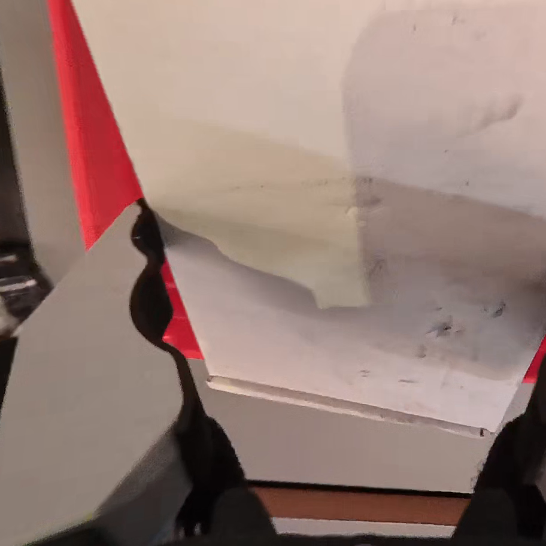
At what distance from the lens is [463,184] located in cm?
9.2

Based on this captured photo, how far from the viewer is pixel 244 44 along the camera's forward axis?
0.087m

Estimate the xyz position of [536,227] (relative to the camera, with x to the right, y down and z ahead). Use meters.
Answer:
(0.057, -0.010, 0.094)

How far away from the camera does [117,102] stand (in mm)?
106

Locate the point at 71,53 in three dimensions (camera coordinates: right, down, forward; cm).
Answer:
(-7.4, -8.6, 20.0)

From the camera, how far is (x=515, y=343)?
12.3 cm

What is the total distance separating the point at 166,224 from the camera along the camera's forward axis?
0.130m

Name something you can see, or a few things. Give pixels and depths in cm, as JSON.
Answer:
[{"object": "closed white mailer box", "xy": [358, 40], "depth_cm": 7.9}, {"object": "red bin", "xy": [88, 166], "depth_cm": 23.0}]

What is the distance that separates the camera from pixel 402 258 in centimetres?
11.3

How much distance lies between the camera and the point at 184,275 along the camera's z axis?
0.464 feet

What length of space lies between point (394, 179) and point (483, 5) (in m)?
0.038

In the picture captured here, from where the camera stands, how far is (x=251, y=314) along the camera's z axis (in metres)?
0.145
